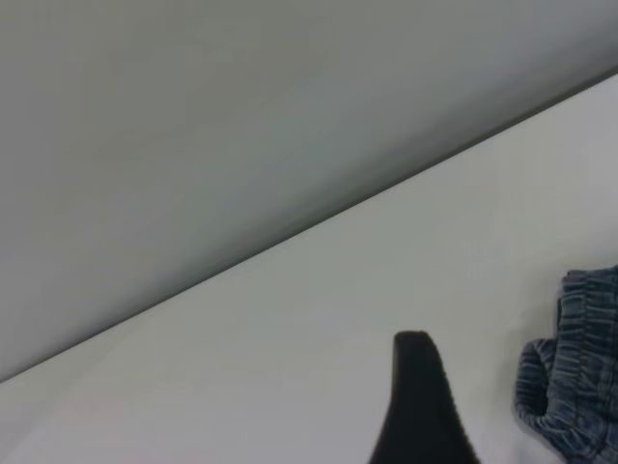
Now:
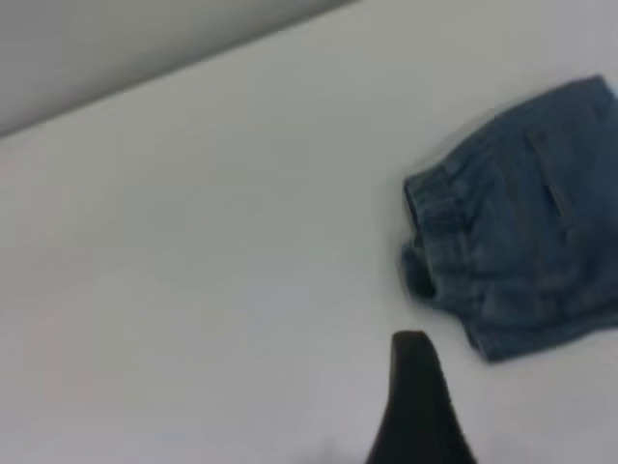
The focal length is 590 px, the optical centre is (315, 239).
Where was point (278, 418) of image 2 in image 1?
out of view
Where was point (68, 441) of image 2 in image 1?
out of view
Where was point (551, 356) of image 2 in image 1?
out of view
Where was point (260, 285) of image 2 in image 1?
out of view
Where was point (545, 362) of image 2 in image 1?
out of view
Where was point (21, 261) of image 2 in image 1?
out of view
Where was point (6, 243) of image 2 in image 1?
out of view
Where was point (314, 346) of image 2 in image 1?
out of view
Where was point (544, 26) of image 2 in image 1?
out of view
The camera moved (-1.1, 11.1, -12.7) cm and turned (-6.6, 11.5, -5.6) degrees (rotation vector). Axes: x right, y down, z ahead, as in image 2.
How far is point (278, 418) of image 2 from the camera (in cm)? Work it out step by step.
Match in image 1: out of view, so can't triangulate
Depth by eye ≈ 46.0 cm
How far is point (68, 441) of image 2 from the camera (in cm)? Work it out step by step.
Match in image 1: out of view, so can't triangulate
Depth by eye ≈ 48.9 cm
